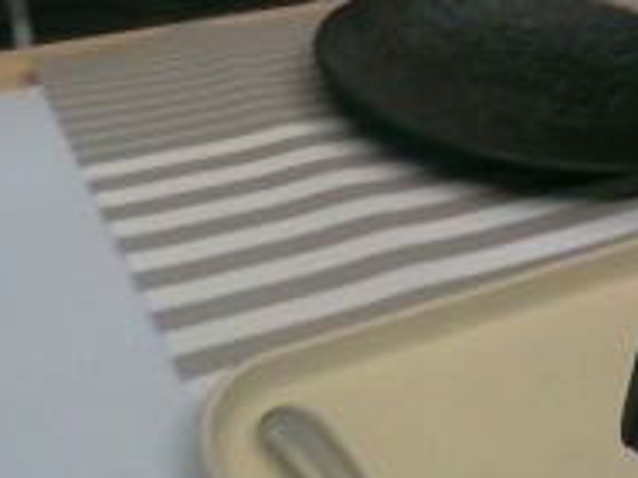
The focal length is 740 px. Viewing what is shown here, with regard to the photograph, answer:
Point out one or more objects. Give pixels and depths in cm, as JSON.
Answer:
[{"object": "plate", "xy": [524, 76], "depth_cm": 41.5}, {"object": "beige tray", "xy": [524, 408], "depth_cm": 23.7}]

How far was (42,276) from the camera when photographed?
0.865 ft

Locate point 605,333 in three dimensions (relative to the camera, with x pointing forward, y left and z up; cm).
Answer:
(26.8, -9.6, -3.3)

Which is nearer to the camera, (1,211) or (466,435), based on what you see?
(466,435)

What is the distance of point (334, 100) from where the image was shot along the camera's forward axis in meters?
0.39

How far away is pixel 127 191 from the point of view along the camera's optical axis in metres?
0.31

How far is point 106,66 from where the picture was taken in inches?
16.11

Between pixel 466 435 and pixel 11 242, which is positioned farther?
pixel 11 242

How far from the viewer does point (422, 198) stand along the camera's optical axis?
32.8 centimetres

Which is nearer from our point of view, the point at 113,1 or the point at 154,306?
the point at 154,306

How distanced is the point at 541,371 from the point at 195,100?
221 millimetres

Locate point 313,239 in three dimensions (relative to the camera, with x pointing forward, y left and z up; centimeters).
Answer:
(29.8, 0.3, 0.0)

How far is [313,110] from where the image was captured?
381mm

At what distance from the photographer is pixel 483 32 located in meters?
0.45

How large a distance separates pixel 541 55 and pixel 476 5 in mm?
58

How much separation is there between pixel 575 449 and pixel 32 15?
81.00 inches

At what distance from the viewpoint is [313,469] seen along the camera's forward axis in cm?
20.3

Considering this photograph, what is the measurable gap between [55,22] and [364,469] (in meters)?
2.02
